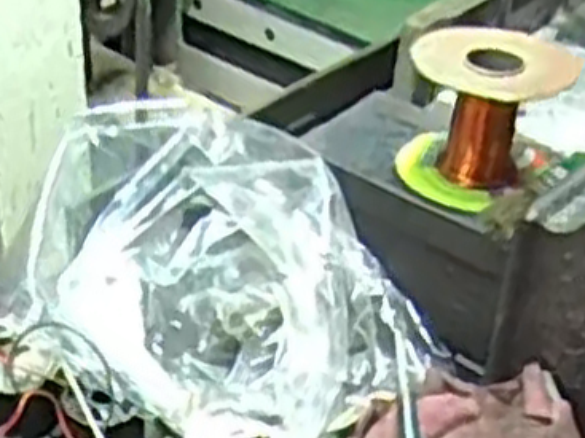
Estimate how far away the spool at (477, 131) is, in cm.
69.5
